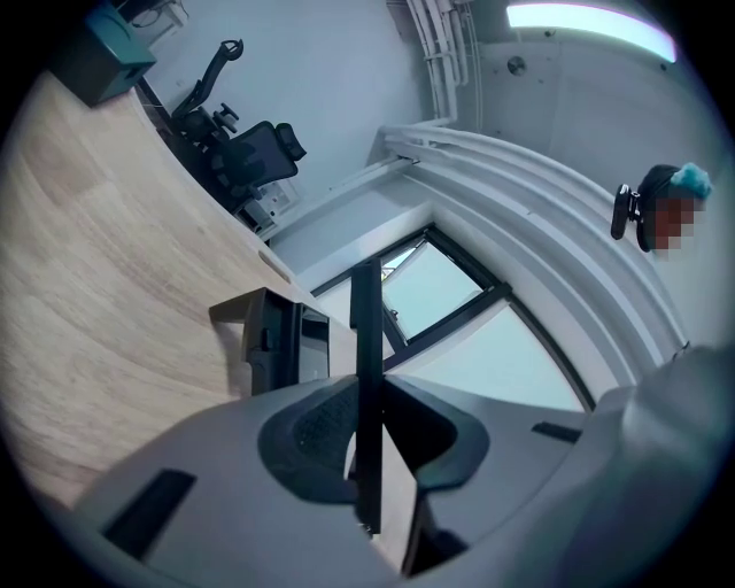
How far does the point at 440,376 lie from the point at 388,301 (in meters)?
0.801

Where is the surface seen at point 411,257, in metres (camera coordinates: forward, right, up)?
(1.648, 0.426, 0.335)

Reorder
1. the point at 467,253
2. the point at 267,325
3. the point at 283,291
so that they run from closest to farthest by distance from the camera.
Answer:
the point at 267,325
the point at 283,291
the point at 467,253

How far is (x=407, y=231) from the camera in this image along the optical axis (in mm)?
1499

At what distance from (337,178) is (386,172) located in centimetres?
62.8

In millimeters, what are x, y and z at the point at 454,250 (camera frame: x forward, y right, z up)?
(1336, 715, 342)

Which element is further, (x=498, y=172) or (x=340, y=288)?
(x=340, y=288)

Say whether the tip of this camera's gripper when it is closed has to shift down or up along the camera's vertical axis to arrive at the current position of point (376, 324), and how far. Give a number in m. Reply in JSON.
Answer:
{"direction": "up", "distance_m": 0.033}

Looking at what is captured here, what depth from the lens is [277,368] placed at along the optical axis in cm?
13.6

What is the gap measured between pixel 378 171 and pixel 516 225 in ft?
4.416

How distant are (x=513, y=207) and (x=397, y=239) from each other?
3.123ft

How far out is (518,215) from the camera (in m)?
0.884

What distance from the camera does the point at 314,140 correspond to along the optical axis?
1.443 m

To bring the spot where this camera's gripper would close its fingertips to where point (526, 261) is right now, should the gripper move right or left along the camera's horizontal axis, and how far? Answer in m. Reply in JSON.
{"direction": "right", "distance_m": 0.953}

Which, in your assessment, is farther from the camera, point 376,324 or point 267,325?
point 267,325

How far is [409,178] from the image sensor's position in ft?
5.580

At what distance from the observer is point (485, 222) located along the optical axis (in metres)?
1.074

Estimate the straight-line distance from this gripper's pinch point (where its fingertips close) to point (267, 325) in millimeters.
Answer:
96

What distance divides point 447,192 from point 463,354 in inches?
53.32

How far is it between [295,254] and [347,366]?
136.7cm

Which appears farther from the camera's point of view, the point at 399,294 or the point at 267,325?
the point at 399,294

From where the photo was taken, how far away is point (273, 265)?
0.381 m

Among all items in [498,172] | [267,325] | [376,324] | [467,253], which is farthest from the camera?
[467,253]

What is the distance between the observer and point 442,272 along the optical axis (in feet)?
4.793

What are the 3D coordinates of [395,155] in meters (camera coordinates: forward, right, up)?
(1.622, 0.306, 1.516)

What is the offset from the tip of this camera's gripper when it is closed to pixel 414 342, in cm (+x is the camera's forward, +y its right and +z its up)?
(93.5, 28.0, -26.6)

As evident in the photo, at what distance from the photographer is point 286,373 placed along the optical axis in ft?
0.460
